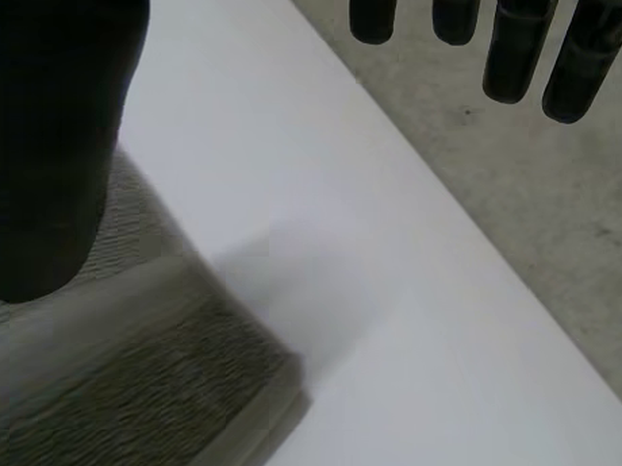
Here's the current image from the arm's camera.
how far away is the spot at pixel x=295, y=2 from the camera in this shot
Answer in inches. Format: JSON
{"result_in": 27.0}
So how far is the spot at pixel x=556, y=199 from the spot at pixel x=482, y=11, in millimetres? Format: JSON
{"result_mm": 225}
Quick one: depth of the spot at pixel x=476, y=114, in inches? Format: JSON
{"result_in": 23.8}
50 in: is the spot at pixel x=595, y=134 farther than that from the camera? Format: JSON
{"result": false}
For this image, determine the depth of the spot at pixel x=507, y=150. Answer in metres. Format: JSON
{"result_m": 0.596}
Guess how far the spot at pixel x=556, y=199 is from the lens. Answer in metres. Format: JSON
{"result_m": 0.581}
